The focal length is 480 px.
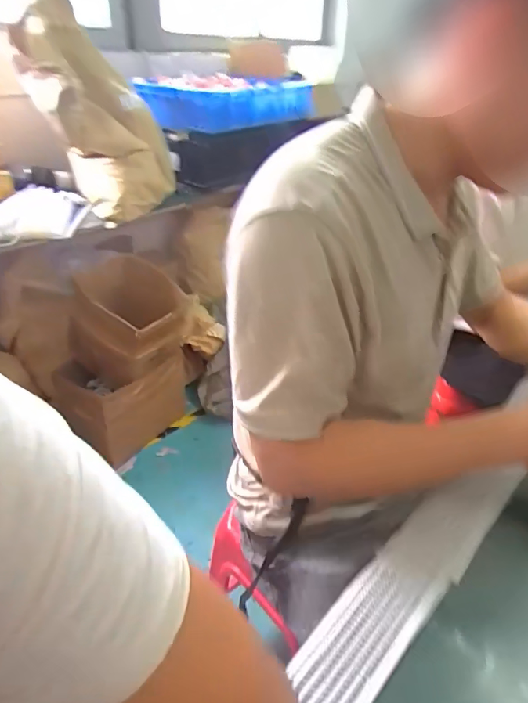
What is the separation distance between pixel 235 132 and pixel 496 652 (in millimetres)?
1591

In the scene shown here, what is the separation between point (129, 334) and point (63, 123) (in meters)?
0.599

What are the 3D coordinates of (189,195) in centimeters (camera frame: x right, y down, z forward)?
(-24.7, -52.2, 161.4)

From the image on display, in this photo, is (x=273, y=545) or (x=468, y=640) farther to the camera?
(x=273, y=545)

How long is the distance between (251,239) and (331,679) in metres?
0.354

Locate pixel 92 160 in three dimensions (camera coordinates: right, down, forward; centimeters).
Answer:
(-50.2, -55.9, 141.8)

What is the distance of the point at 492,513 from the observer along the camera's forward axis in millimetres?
441

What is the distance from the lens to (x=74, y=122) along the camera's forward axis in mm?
1303

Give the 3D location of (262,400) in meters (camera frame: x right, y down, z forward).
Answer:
(-0.002, 0.046, 0.453)

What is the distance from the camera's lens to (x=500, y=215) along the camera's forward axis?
99.2 centimetres

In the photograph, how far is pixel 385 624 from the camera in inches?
14.48

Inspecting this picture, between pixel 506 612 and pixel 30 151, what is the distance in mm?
1606

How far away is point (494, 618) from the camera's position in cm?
44.6

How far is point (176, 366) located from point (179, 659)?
143.9cm

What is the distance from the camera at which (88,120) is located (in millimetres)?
1322

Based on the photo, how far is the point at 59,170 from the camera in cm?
148.3

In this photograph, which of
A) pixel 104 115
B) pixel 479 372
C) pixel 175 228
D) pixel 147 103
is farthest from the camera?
pixel 175 228

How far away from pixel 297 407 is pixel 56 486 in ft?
0.924

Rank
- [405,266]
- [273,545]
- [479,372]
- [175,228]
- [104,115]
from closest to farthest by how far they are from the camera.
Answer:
[405,266] → [273,545] → [479,372] → [104,115] → [175,228]

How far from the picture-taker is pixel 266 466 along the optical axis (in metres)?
0.506

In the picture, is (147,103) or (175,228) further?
(175,228)

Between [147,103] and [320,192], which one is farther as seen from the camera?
[147,103]

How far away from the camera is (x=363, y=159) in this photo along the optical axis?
450mm
